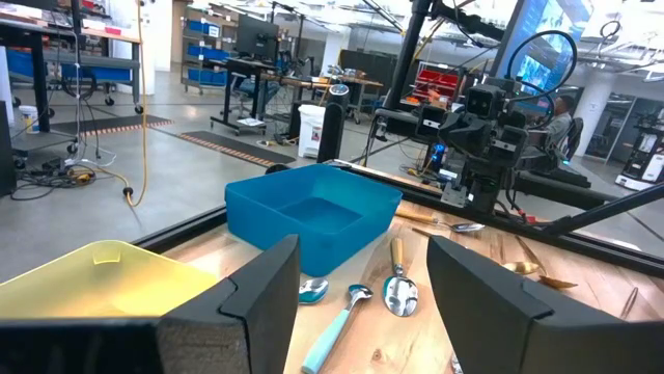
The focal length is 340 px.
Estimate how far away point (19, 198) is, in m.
2.088
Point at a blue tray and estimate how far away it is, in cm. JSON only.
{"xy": [316, 202], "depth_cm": 65.3}
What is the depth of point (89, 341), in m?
0.035
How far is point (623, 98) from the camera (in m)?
4.508
